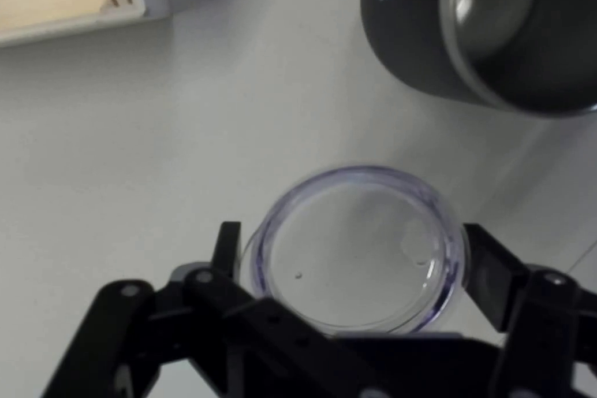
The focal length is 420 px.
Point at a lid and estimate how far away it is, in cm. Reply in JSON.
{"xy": [355, 252], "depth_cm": 27.7}
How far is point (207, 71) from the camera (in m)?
0.227
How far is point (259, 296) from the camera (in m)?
0.164
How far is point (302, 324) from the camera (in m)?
0.090
